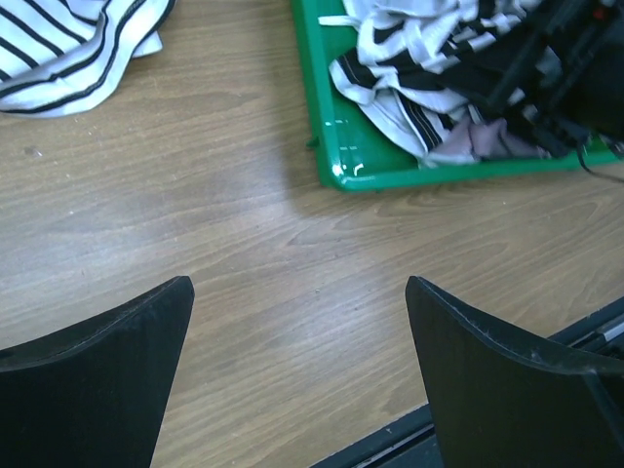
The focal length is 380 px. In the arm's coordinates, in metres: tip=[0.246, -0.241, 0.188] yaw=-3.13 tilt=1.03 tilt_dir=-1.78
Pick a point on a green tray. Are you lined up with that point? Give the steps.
Green tray: at (356, 158)
Going straight down, the gripper lands at: (234, 285)
Gap right in the picture ≈ 0.106 m
Gap up in the picture ≈ 0.115 m
Picture right, in the arm's axes = (cos(yaw), sin(yaw)) = (cos(-3.13), sin(-3.13)) = (-1.000, -0.012)
Picture up, in the arm's axes = (-sin(yaw), cos(yaw)) = (0.012, -1.000)
Move = gap right × picture right + gap up × picture up = 0.106 × (-1.000, -0.012) + 0.115 × (0.012, -1.000) = (-0.105, -0.116) m
Goal = tip + move = (0.246, -0.241) + (-0.105, -0.116) = (0.141, -0.357) m
Distance to move = √((-0.105)² + (-0.116)²) = 0.156 m
Lined up (within 0.02 m)? 0.156 ≥ 0.02, so no
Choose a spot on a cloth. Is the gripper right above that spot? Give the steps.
Cloth: at (68, 51)
Going straight down, the gripper lands at: (234, 285)
Gap right in the picture ≈ -0.124 m
Gap up in the picture ≈ 0.168 m
Picture right, in the arm's axes = (cos(yaw), sin(yaw)) = (cos(-3.13), sin(-3.13)) = (-1.000, -0.012)
Picture up, in the arm's axes = (-sin(yaw), cos(yaw)) = (0.012, -1.000)
Move = gap right × picture right + gap up × picture up = -0.124 × (-1.000, -0.012) + 0.168 × (0.012, -1.000) = (0.126, -0.167) m
Goal = tip + move = (0.246, -0.241) + (0.126, -0.167) = (0.372, -0.408) m
Distance to move = √(0.126² + (-0.167)²) = 0.209 m
Lined up (within 0.02 m)? 0.209 ≥ 0.02, so no
